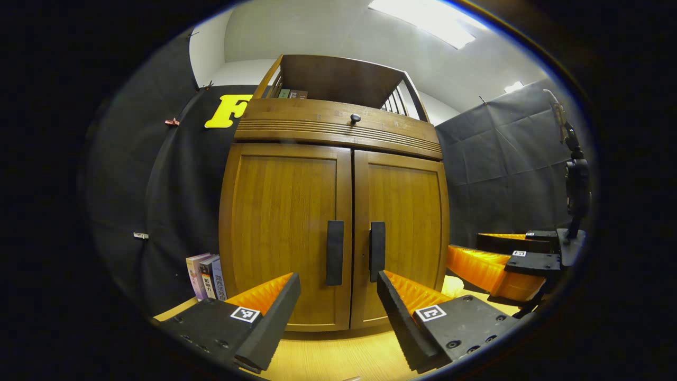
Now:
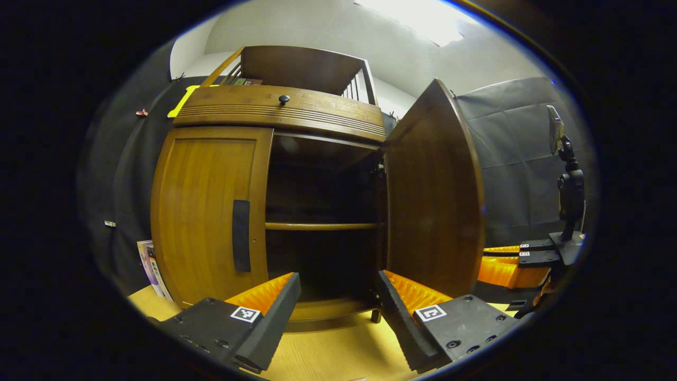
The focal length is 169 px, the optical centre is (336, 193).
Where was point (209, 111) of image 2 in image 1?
[277, 126]
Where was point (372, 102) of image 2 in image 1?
[424, 119]
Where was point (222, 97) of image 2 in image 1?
[287, 112]
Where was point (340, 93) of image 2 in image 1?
[386, 107]
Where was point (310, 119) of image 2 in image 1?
[382, 139]
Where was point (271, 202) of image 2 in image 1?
hidden
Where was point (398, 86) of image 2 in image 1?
[425, 91]
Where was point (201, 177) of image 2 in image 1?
[282, 196]
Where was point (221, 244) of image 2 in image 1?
[307, 261]
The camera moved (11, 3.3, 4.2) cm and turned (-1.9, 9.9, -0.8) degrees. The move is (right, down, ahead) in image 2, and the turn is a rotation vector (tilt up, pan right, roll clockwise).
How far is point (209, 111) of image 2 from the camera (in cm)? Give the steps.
Same point in image 1: (277, 126)
Lens distortion: too large to triangulate
Estimated depth ≈ 27.3 cm
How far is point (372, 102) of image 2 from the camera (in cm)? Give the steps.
Same point in image 1: (424, 119)
Lens distortion: too large to triangulate
Estimated depth ≈ 49.0 cm
